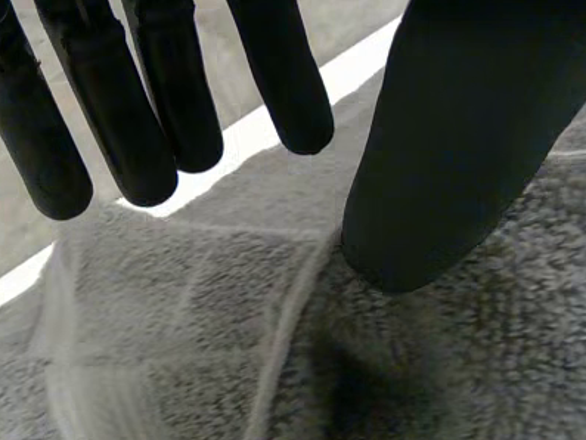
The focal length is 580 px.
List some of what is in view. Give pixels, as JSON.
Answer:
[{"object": "towel", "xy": [507, 368]}]

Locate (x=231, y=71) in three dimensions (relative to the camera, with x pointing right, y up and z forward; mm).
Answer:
(-73, 172, 670)

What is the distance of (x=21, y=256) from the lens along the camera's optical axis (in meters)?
0.588

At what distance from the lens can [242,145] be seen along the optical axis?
57.7 cm

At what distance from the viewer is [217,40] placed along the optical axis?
0.658 meters

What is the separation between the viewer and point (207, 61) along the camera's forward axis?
65.6 cm

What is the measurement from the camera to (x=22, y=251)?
588 millimetres

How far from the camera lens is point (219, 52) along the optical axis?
26.01 inches

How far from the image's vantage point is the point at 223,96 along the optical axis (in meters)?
0.670

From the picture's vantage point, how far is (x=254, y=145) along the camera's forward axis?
55.6cm
